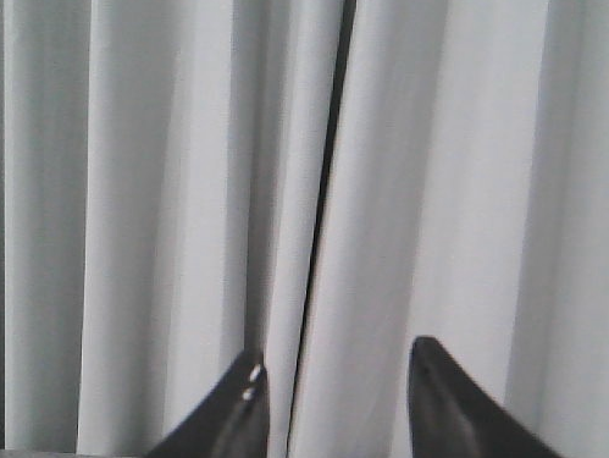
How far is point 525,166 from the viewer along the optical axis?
2.035 feet

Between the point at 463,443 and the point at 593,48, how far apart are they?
2.178 ft

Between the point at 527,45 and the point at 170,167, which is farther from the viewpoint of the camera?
the point at 170,167

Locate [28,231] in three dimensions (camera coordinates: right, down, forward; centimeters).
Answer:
(-30.8, 0.3, 69.4)

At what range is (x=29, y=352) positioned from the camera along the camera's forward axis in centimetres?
71.6

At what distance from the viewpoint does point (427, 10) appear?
63.2 cm

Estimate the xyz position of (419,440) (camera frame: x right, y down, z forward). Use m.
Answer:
(0.019, 0.036, 0.101)

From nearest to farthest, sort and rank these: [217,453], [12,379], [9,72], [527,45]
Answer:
1. [217,453]
2. [527,45]
3. [9,72]
4. [12,379]

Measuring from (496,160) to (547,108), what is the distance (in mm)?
74

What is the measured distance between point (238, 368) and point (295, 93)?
55.2 cm

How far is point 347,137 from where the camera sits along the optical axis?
63.5cm

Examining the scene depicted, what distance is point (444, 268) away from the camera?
673 mm

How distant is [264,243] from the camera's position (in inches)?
26.88

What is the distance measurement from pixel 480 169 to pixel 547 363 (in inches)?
9.84

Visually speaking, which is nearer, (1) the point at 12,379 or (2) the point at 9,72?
(2) the point at 9,72

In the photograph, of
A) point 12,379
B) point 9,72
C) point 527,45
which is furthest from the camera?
point 12,379

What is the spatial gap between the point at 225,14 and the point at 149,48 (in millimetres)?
101

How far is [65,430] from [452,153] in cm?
56.9

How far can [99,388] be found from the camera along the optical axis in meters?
0.699

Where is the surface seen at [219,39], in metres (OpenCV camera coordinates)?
(-0.088, -0.196, 0.627)

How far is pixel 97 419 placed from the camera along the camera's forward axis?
2.314ft

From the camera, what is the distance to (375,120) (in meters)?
0.634
